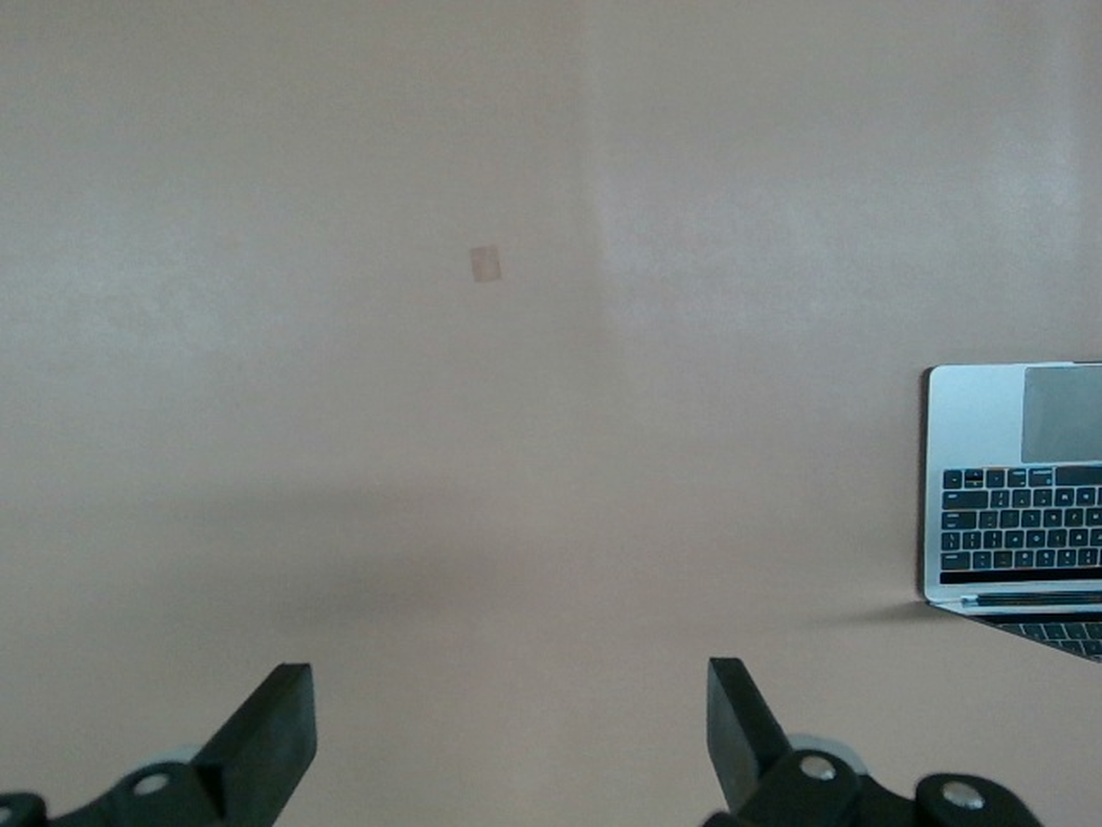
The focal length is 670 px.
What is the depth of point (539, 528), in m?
0.593
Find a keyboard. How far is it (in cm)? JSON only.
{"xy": [1016, 524], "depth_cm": 58.8}
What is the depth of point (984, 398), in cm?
57.7
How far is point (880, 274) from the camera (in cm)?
56.8
